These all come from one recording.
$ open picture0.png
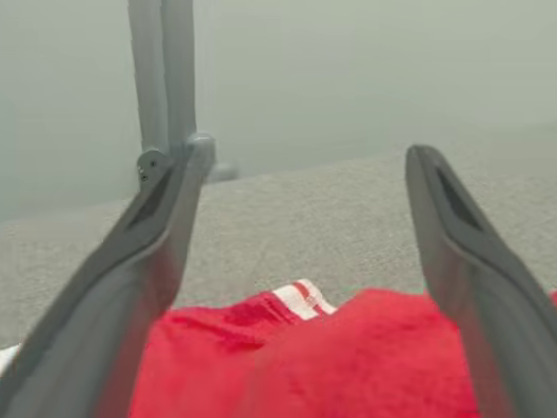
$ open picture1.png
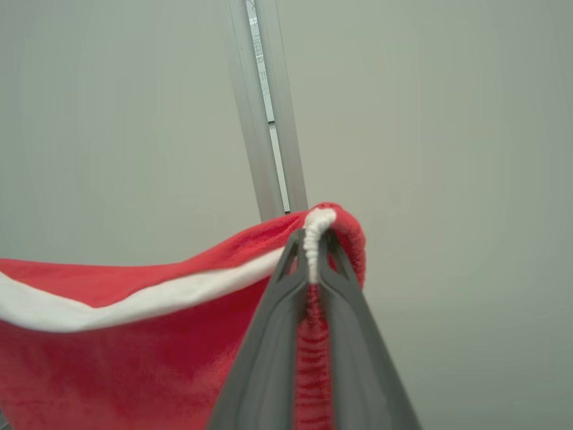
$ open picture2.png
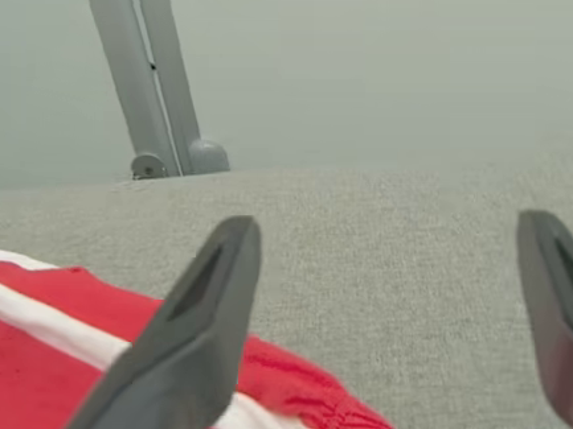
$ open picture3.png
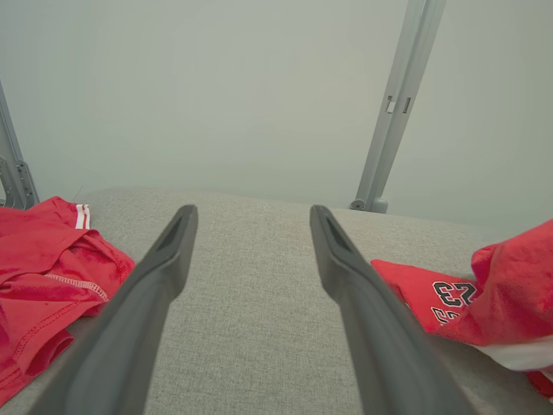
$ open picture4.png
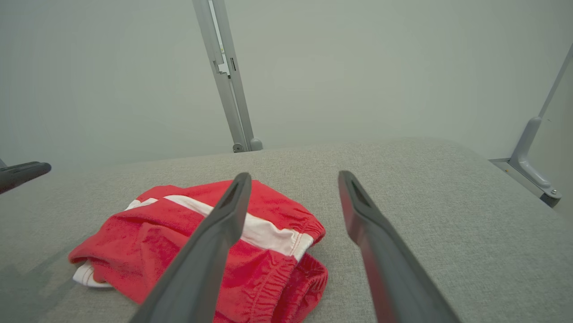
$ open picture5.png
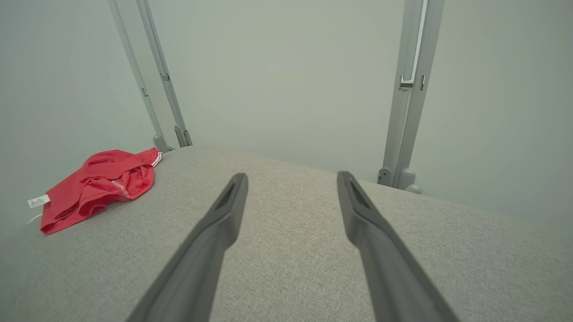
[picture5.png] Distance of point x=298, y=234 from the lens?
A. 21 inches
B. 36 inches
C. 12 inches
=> C. 12 inches
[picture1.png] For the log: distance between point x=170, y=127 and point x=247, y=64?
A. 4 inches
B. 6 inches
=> B. 6 inches
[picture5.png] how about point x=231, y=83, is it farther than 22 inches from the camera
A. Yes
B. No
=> A. Yes
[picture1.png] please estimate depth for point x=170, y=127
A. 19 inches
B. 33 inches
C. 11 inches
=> A. 19 inches
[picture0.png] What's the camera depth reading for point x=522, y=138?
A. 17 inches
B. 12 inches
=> A. 17 inches
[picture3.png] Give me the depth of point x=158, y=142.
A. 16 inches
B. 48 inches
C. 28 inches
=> C. 28 inches
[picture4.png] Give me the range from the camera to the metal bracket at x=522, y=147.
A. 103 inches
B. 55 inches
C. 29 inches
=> C. 29 inches
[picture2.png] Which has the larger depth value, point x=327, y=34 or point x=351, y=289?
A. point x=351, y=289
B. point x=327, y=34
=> B. point x=327, y=34
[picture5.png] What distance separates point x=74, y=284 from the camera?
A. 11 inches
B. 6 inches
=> A. 11 inches
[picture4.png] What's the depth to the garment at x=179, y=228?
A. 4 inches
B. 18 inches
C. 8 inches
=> C. 8 inches
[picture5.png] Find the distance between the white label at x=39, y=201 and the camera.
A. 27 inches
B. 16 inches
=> B. 16 inches
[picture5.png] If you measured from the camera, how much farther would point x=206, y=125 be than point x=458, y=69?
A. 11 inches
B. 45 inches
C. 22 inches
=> C. 22 inches
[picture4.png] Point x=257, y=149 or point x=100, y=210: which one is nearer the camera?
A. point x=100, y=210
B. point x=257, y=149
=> A. point x=100, y=210
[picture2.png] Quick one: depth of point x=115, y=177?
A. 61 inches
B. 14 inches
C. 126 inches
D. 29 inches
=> D. 29 inches
